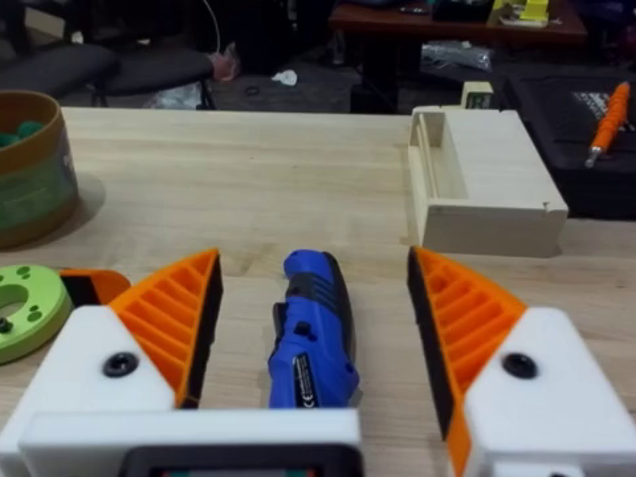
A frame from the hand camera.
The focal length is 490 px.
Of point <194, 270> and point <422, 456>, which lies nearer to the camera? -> point <194, 270>
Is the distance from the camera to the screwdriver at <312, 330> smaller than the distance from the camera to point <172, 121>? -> yep
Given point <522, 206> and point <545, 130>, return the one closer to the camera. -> point <522, 206>
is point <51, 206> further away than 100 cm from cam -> nope
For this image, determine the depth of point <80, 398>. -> ~10.8 cm
